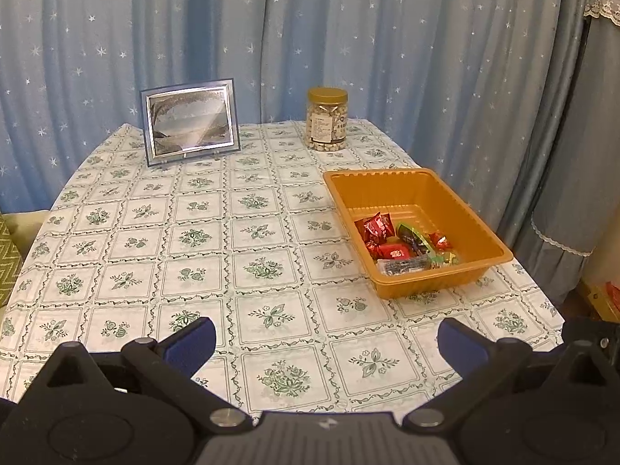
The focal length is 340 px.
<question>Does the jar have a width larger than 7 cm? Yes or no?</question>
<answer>Yes</answer>
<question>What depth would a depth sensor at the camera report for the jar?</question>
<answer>Approx. 73.8 cm</answer>
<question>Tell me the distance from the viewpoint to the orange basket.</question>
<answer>Approx. 62.0 cm</answer>
